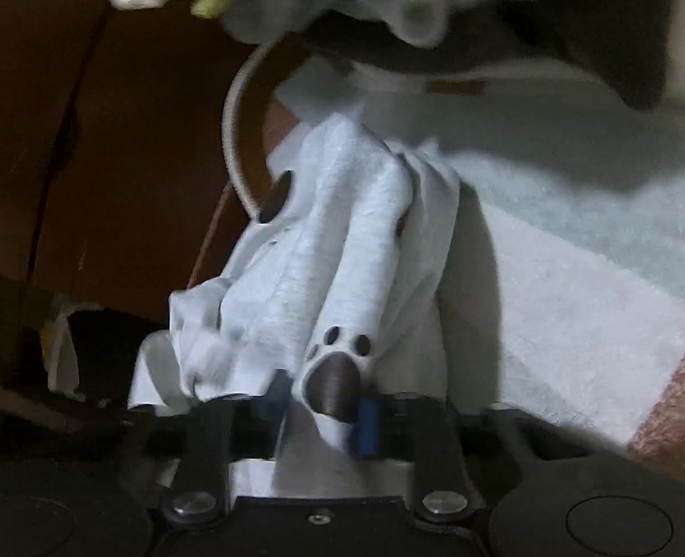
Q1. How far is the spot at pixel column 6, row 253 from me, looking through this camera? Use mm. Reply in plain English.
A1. The range from the camera to the spot at pixel column 6, row 253 is 364 millimeters.

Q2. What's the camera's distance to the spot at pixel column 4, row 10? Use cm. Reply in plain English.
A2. The spot at pixel column 4, row 10 appears at a camera distance of 25.5 centimeters.

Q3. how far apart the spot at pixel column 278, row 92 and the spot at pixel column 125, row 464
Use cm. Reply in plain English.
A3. The distance from the spot at pixel column 278, row 92 to the spot at pixel column 125, row 464 is 38.1 centimeters.

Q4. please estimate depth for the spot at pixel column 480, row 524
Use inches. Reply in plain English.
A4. Along the camera's viewing axis, the spot at pixel column 480, row 524 is 2.1 inches out.

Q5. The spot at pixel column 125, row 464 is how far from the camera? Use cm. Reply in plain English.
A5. The camera sees the spot at pixel column 125, row 464 at a depth of 6.3 centimeters.

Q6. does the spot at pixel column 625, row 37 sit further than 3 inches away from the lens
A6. Yes.

